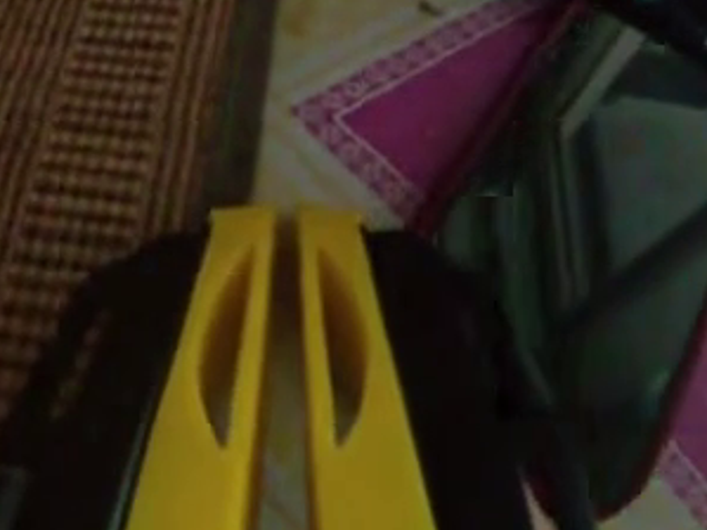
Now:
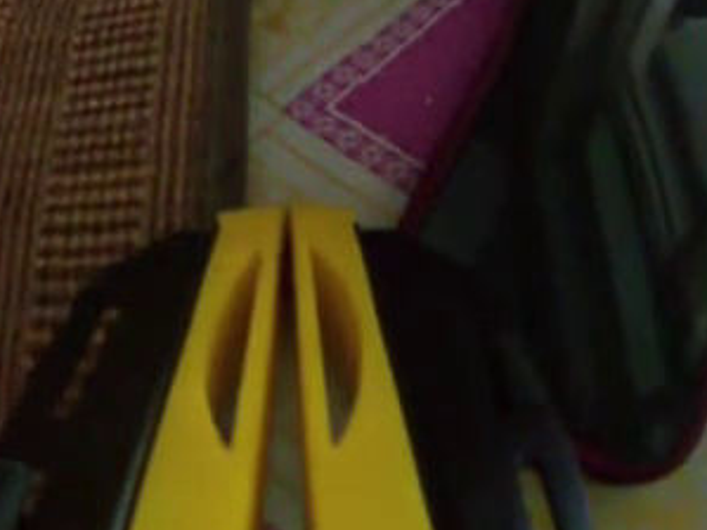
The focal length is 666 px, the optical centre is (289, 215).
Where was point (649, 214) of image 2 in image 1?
[622, 275]
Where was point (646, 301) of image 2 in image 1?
[611, 354]
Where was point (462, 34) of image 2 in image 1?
[470, 74]
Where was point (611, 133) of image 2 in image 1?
[598, 196]
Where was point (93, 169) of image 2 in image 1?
[96, 132]
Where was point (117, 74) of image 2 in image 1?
[132, 41]
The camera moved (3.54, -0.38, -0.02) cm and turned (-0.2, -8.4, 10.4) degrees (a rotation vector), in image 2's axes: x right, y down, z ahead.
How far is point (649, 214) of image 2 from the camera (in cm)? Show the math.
Same point in image 1: (622, 275)
Lens distortion: too large to triangulate
Depth by eye ≈ 21.4 cm
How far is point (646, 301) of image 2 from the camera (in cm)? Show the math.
Same point in image 1: (611, 354)
Lens distortion: too large to triangulate
Depth by eye ≈ 20.1 cm
